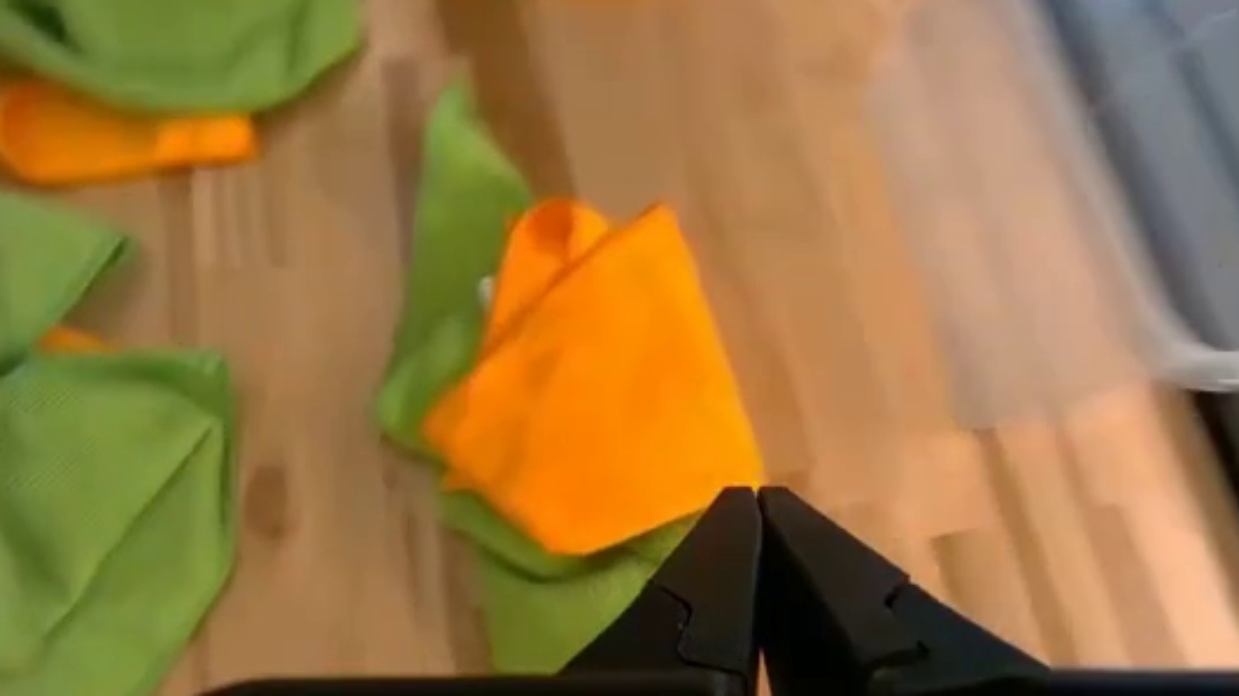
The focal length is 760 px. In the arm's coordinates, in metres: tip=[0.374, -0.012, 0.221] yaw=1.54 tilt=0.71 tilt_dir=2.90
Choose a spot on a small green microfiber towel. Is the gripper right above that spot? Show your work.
Small green microfiber towel: at (555, 597)
Going straight down, the gripper lands at: (619, 606)
Error right in the image ≈ -0.028 m
Error up in the image ≈ 0.001 m
Image right, in the arm's axes = (cos(yaw), sin(yaw)) = (cos(1.54), sin(1.54)) = (0.031, 1.000)
Image up, in the arm's axes = (-sin(yaw), cos(yaw)) = (-1.000, 0.031)
Move = error right × image right + error up × image up = -0.028 × (0.031, 1.000) + 0.001 × (-1.000, 0.031) = (-0.002, -0.028) m
New position = tip + move = (0.374, -0.012) + (-0.002, -0.028) = (0.372, -0.040) m
Length of the move = √((-0.002)² + (-0.028)²) = 0.028 m
Lined up (within 0.02 m)? 0.028 ≥ 0.02, so no
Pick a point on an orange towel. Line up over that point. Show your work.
Orange towel: at (588, 427)
Going straight down, the gripper lands at: (619, 606)
Error right in the image ≈ -0.020 m
Error up in the image ≈ 0.063 m
Image right, in the arm's axes = (cos(yaw), sin(yaw)) = (cos(1.54), sin(1.54)) = (0.031, 1.000)
Image up, in the arm's axes = (-sin(yaw), cos(yaw)) = (-1.000, 0.031)
Move = error right × image right + error up × image up = -0.020 × (0.031, 1.000) + 0.063 × (-1.000, 0.031) = (-0.064, -0.018) m
New position = tip + move = (0.374, -0.012) + (-0.064, -0.018) = (0.310, -0.030) m
Length of the move = √((-0.064)² + (-0.018)²) = 0.066 m
Already lined up (within 0.02 m)? 0.066 ≥ 0.02, so no
